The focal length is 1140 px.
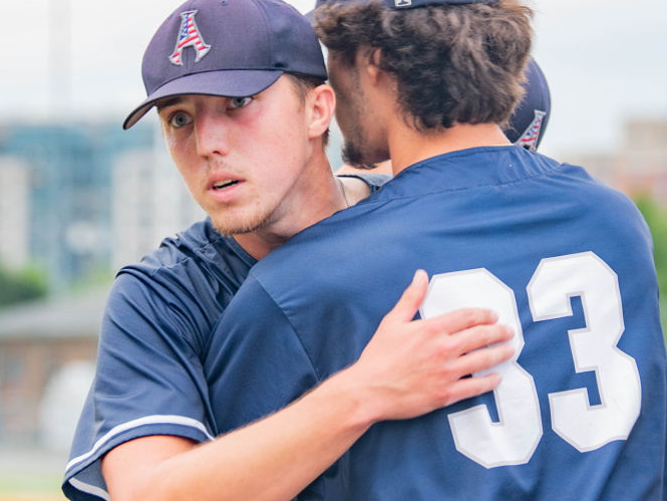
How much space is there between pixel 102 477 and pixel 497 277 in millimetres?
780

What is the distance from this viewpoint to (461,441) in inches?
76.5

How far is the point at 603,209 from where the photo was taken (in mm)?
2096

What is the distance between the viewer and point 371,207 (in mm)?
2039

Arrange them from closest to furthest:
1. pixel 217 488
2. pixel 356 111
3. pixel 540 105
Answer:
pixel 217 488 < pixel 356 111 < pixel 540 105

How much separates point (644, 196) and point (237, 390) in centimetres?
5700

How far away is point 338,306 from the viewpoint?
1.97 meters

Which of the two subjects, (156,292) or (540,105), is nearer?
(156,292)

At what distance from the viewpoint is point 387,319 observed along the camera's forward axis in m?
1.95

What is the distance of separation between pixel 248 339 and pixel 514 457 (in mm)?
499

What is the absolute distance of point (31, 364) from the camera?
30.9m

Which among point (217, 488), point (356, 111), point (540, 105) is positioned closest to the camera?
point (217, 488)

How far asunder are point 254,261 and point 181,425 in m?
0.46

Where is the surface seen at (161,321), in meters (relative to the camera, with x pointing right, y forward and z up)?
(-0.31, 2.09, -0.13)

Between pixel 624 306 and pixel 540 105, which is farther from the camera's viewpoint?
pixel 540 105

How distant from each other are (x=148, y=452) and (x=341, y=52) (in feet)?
2.77

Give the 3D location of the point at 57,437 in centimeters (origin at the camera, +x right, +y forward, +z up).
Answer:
(-684, 2836, -462)

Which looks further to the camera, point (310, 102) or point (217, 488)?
point (310, 102)

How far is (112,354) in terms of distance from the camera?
2072 mm

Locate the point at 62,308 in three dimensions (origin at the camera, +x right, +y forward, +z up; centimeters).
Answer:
(-878, 3702, -188)

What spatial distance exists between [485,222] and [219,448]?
0.60 m

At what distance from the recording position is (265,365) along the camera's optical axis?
203 centimetres

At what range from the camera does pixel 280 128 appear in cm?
220
